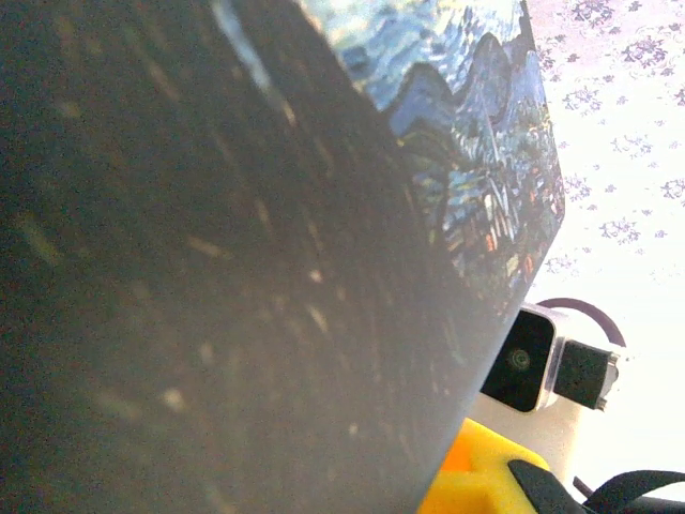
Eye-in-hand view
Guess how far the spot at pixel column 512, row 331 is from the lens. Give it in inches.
approx. 7.1 inches
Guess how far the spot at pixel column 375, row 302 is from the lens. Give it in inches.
approx. 2.2 inches
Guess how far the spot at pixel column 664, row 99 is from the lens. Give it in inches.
approx. 21.2 inches
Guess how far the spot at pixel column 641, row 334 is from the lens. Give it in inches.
approx. 22.8 inches
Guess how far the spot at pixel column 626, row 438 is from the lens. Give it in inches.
approx. 23.7 inches
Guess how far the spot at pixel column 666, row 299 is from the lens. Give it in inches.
approx. 22.2 inches
